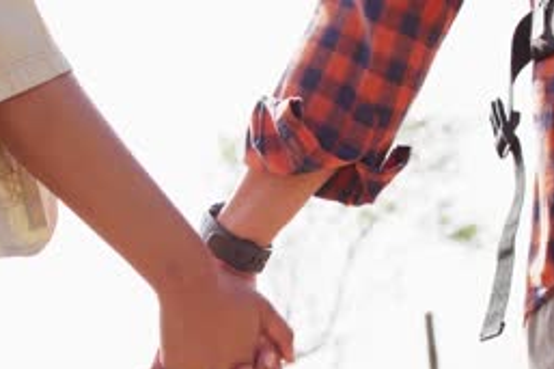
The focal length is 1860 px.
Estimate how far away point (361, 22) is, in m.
1.74
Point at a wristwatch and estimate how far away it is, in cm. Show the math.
Position in the image: (231, 244)
Edges: (203, 221), (261, 270)
Size in the image = √((261 − 203)² + (270 − 221)²) = 76 px
True size ≈ 7.5 cm
Depth = focal length × true size ÷ size in the image = 1860 × 7.5 ÷ 76 = 183.6 cm
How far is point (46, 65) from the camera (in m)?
1.45
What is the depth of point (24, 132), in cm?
145.1
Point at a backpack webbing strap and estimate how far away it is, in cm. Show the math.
Position in the image: (520, 180)
Edges: (494, 335), (529, 16)
Size in the image = √((529 − 494)² + (335 − 16)²) = 321 px
True size ≈ 28.5 cm
Depth = focal length × true size ÷ size in the image = 1860 × 28.5 ÷ 321 = 165.1 cm
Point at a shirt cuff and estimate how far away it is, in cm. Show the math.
Position in the image: (311, 156)
Edges: (251, 128), (389, 182)
Size in the image = √((389 − 251)² + (182 − 128)²) = 148 px
True size ≈ 13.9 cm
Depth = focal length × true size ÷ size in the image = 1860 × 13.9 ÷ 148 = 174.7 cm
